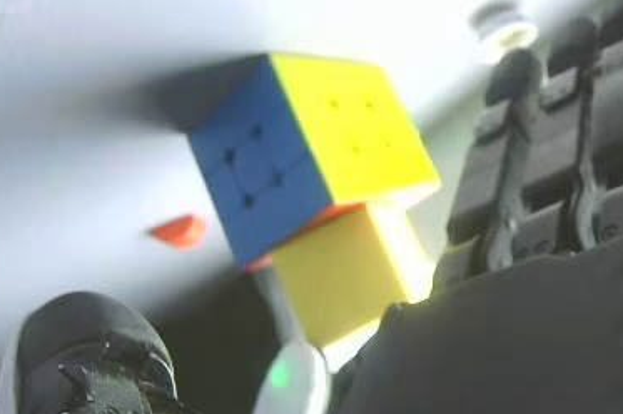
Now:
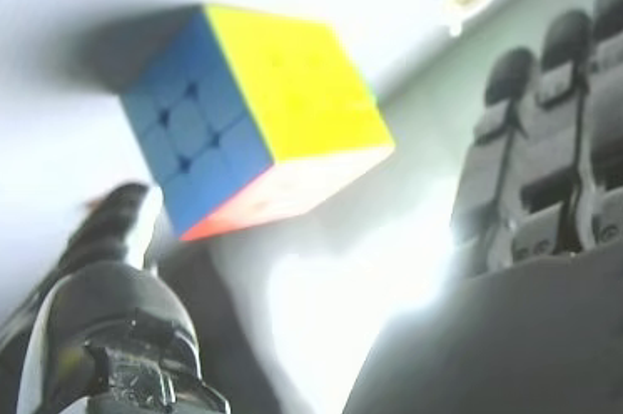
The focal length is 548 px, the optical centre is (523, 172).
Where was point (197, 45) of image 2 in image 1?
[263, 91]
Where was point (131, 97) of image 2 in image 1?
[198, 137]
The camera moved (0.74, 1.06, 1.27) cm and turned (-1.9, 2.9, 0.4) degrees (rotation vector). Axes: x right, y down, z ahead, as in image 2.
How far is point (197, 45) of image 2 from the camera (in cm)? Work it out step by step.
Same point in image 1: (263, 91)
Lens distortion: small
Corrected for the turn = (263, 91) rotated by (1.9, -2.9, -0.4) degrees = (226, 72)
Shift in x = 226 - 197 = 29 px
Pixels from centre = 226 - 523 = -297 px
Depth = (focal length · move right - pixels from centre · move ahead) / shift = (548 · 0.74 - (-297) · 1.27) / 29 = (405.52 - (-377.19)) / 29 = 782.71 / 29 = 27.0 cm
